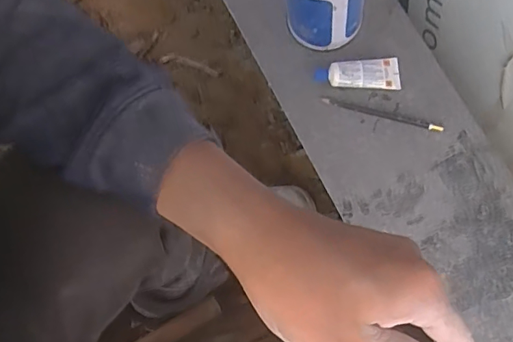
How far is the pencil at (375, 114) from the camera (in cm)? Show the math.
Edges: (321, 98), (444, 129)
True size across the view ~ 16.4 cm
Apparent size = sqrt((444 - 321)**2 + (129 - 98)**2) = 127 px
Focal length ~ 490 px
Depth = focal length * true size / apparent size = 490 * 16.4 / 127 = 63.3 cm
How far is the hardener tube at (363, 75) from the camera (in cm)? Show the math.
Edges: (314, 73), (399, 73)
True size across the view ~ 11.1 cm
Apparent size = 399 - 314 = 85 px
Depth = focal length * true size / apparent size = 490 * 11.1 / 85 = 64.0 cm
